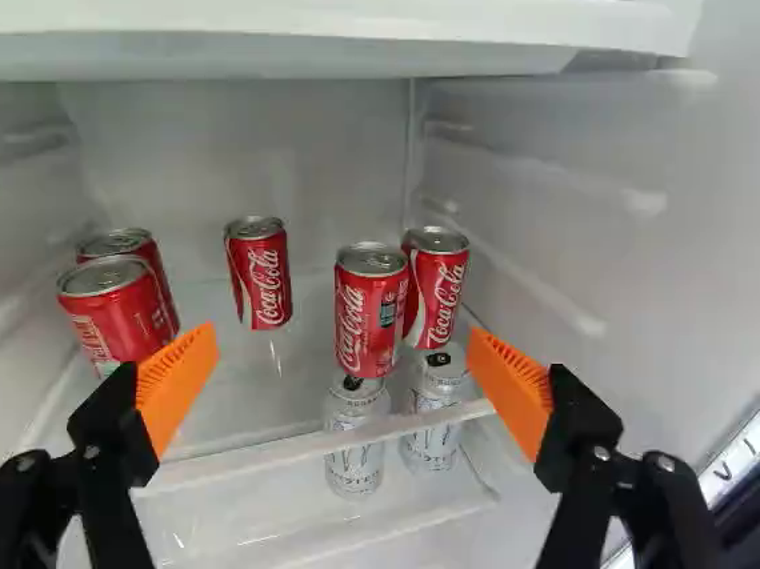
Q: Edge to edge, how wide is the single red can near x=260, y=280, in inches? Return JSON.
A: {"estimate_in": 2.1}
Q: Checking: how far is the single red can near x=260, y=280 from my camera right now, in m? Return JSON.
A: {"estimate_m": 0.294}
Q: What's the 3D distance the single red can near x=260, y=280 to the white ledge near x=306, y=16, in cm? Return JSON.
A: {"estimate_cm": 22.9}
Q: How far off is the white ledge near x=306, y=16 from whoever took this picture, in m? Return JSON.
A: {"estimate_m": 0.095}
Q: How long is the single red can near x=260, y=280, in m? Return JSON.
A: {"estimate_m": 0.114}
